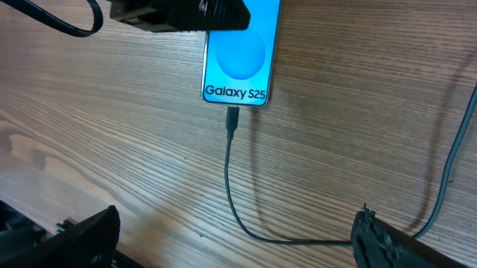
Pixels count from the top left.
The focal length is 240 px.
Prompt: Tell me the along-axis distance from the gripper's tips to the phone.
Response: Roughly 19.5 centimetres

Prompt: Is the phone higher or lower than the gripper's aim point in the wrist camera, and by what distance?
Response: 4.6 centimetres up

